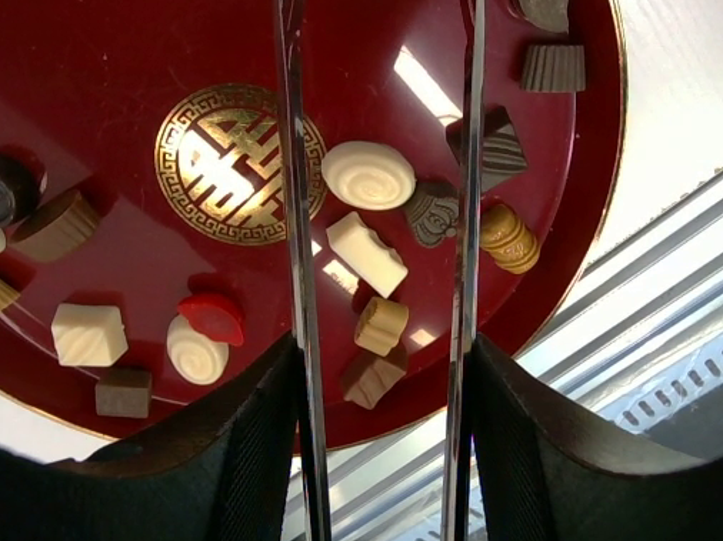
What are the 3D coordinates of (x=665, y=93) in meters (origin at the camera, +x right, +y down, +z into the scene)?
(0.129, -0.076, 0.231)

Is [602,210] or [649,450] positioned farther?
[602,210]

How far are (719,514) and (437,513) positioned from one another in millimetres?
361

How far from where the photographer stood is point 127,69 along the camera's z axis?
0.212 meters

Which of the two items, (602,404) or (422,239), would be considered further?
(602,404)

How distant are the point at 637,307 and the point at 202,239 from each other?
0.223 metres

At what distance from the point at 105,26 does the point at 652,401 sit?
1.105 feet

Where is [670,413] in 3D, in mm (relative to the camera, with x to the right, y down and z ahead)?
(191, 88, 332)

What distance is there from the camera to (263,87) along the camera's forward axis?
217 millimetres

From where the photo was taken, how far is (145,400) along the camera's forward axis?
10.85 inches

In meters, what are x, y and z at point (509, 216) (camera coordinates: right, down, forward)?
(0.065, -0.024, 0.242)

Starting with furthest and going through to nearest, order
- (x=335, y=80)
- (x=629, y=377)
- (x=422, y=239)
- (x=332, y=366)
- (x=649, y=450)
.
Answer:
(x=629, y=377), (x=332, y=366), (x=422, y=239), (x=335, y=80), (x=649, y=450)

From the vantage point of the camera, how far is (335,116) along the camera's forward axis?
0.224 meters

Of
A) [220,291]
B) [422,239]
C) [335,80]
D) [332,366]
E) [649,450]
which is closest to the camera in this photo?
[649,450]

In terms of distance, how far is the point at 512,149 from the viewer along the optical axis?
0.219 m

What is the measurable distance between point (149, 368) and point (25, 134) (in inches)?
4.81

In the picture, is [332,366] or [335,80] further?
[332,366]

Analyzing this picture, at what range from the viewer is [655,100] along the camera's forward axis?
9.12 inches

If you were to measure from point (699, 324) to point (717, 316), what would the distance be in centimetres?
1.1

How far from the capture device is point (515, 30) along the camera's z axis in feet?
0.684

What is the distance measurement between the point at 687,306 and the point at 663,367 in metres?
0.043

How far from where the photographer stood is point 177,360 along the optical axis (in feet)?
0.883

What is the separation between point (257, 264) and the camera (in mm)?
258
